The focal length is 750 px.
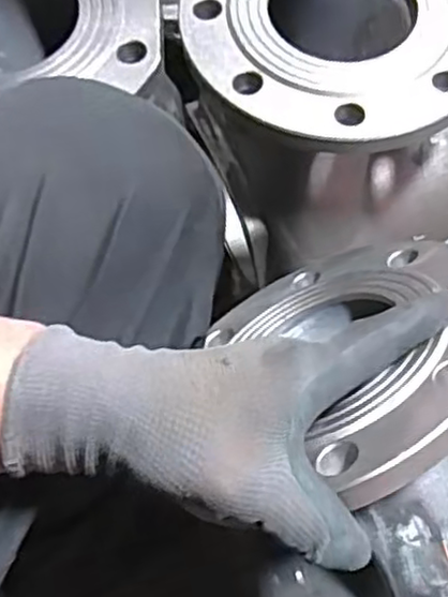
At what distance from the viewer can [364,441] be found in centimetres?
33.3

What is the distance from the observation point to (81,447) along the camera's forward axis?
0.308m

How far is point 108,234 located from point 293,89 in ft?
0.651

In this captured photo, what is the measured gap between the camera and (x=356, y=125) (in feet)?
1.524

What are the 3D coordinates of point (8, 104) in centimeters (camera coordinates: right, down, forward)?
(-9.3, -8.5, 36.1)

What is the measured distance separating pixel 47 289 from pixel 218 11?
267 mm

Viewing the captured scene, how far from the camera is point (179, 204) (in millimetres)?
355

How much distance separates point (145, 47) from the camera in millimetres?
510

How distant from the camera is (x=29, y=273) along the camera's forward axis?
342 mm

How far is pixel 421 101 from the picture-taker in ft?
1.544

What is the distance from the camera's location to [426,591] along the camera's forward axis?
36.3 cm

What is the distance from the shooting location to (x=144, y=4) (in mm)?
528

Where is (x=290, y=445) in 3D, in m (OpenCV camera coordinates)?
(0.028, 0.061, 0.304)

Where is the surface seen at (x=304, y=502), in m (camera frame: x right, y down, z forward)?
(0.033, 0.084, 0.300)

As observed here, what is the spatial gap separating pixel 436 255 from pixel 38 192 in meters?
0.224
